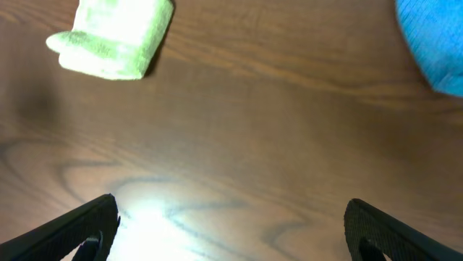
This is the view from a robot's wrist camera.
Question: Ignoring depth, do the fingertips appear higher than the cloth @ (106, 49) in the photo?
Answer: no

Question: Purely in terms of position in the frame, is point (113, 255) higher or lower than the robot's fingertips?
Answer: lower

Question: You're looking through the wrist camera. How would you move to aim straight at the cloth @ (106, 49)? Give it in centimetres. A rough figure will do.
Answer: left by 19 cm; up by 3 cm

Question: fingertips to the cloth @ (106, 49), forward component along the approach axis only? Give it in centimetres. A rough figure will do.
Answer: 30 cm

